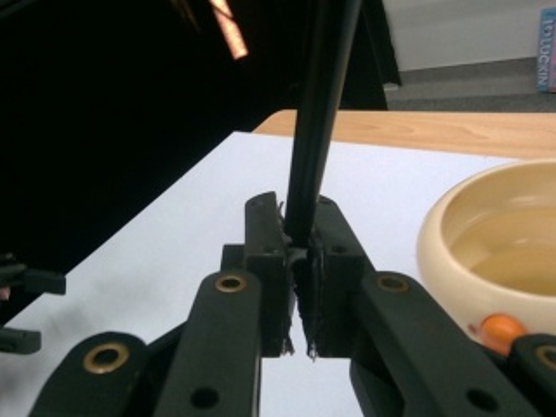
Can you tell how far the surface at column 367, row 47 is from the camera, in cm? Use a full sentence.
The surface at column 367, row 47 sits 131 cm from the camera.
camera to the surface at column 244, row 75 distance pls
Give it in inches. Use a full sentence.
Measured from the camera, the surface at column 244, row 75 is 53 in away.
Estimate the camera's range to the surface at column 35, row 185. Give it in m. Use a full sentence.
The surface at column 35, row 185 lies at roughly 0.90 m from the camera.
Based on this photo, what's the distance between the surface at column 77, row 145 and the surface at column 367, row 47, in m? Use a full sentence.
The distance of the surface at column 77, row 145 from the surface at column 367, row 47 is about 0.98 m.
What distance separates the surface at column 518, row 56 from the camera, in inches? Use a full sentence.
In camera coordinates, the surface at column 518, row 56 has a depth of 57 in.
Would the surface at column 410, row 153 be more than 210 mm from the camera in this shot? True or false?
true
